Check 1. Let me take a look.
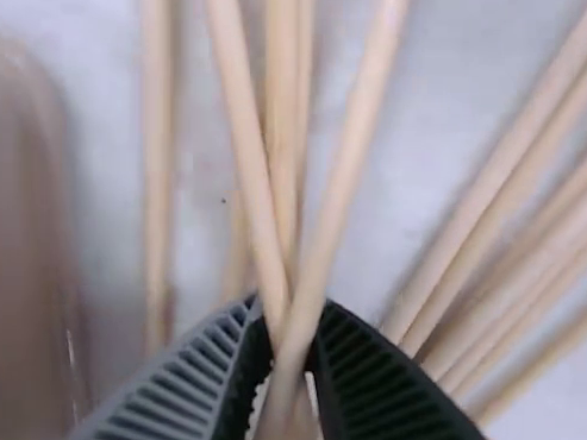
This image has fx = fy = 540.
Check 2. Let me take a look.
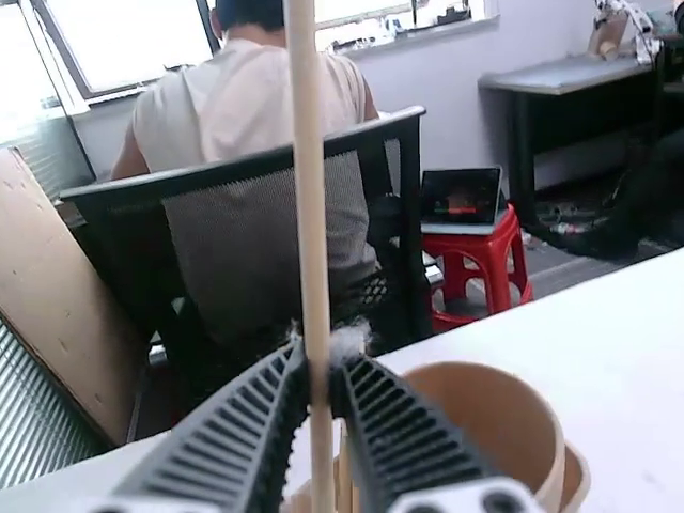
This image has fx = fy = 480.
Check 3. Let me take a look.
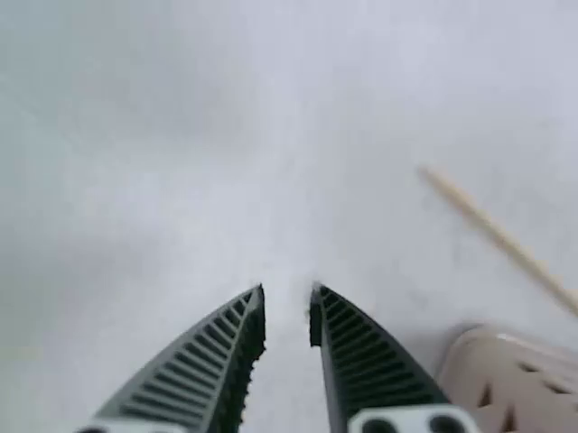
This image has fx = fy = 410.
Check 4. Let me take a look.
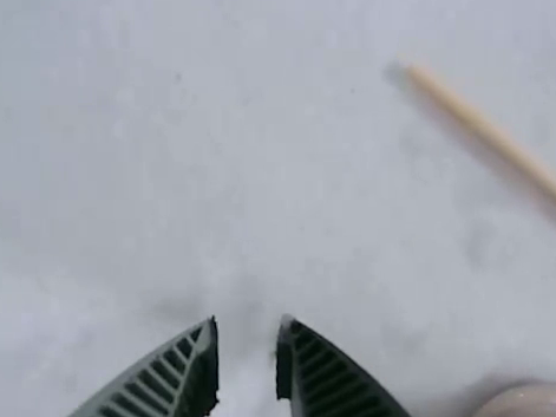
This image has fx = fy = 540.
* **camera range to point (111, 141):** 13.3 cm.
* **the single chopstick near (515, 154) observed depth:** 14.9 cm.
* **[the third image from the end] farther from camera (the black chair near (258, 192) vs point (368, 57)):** Point (368, 57).
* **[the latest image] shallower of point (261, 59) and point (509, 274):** Point (261, 59).
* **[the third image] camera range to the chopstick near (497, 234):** 22.3 cm.
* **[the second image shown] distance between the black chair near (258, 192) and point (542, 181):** 205.5 cm.
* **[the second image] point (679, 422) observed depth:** 36.9 cm.
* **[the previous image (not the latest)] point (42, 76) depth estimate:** 19.1 cm.
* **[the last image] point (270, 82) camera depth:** 13.6 cm.
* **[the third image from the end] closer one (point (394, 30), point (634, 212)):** Point (634, 212).
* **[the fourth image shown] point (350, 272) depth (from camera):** 14.9 cm.
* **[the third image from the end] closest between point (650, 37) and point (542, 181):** Point (650, 37).
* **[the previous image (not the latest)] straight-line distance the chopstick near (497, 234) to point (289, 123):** 12.8 cm.
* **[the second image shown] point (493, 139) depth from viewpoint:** 244.4 cm.
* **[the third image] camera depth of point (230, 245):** 21.0 cm.
